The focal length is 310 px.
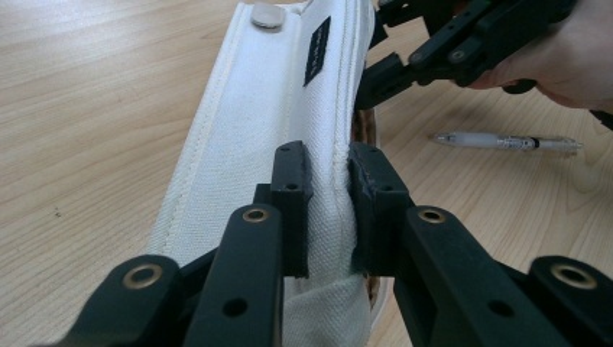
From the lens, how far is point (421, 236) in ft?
0.227

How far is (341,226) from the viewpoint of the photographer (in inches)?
3.73

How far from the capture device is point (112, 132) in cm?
18.5

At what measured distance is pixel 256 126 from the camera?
0.641 ft

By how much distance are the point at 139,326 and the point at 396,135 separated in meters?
0.217

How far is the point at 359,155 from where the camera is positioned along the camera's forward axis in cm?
10.5

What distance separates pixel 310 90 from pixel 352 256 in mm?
85

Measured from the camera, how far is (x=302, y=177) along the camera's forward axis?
0.300 ft

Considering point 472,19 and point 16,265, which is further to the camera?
point 472,19

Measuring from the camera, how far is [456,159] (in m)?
0.237

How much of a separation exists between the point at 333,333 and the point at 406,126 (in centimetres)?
18.8

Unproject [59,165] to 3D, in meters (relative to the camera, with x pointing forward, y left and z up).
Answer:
(0.167, 0.133, 0.004)

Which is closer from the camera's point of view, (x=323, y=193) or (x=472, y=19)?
(x=323, y=193)

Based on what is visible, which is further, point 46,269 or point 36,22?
point 36,22

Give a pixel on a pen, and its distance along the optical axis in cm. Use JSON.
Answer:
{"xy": [508, 142], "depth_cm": 25.0}

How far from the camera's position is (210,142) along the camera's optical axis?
0.615 ft

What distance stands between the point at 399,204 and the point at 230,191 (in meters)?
0.112

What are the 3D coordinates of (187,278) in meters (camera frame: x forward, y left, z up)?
(0.069, 0.027, -0.023)
